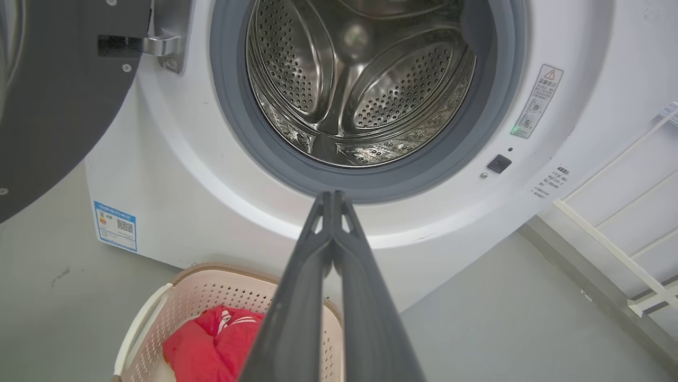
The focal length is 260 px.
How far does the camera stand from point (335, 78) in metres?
0.699

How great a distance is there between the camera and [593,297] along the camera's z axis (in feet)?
4.294

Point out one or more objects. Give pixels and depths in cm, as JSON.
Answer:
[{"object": "steel drum", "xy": [402, 90], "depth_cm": 70.6}]

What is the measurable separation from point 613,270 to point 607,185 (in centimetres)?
52.2

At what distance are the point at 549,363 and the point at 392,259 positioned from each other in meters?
0.845

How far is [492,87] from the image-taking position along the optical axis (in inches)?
11.41

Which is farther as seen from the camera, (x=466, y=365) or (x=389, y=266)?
(x=466, y=365)

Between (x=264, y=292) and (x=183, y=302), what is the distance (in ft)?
0.429

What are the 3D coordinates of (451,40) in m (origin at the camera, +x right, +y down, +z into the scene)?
(0.273, -0.341, 0.613)

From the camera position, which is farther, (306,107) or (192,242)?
(306,107)

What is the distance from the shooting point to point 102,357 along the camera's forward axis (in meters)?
0.381

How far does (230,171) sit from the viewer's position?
15.07 inches

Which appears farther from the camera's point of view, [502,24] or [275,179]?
[275,179]

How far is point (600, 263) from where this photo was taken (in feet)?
4.928

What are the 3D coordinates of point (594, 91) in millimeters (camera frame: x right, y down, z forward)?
(275, -98, 265)

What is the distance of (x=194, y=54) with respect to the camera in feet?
0.949

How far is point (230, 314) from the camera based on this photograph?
47.2cm
